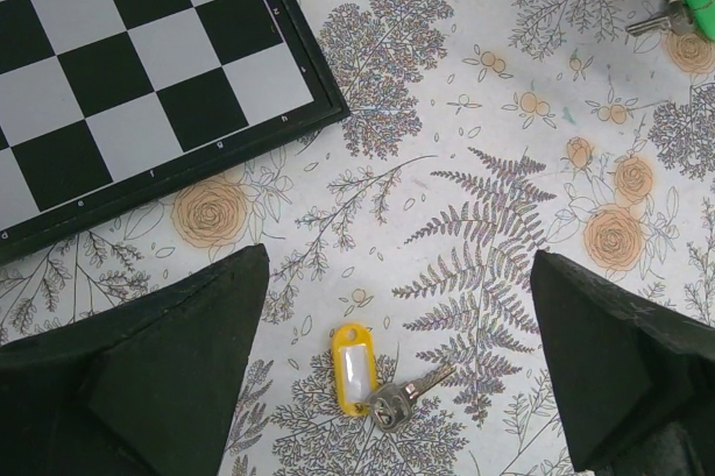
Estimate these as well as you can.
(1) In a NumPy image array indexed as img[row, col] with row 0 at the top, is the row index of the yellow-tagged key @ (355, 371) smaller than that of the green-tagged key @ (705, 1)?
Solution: no
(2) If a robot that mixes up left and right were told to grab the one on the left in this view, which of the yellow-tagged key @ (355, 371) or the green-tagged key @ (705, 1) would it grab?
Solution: the green-tagged key
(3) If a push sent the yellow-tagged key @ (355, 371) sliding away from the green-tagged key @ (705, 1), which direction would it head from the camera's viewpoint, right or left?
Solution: left
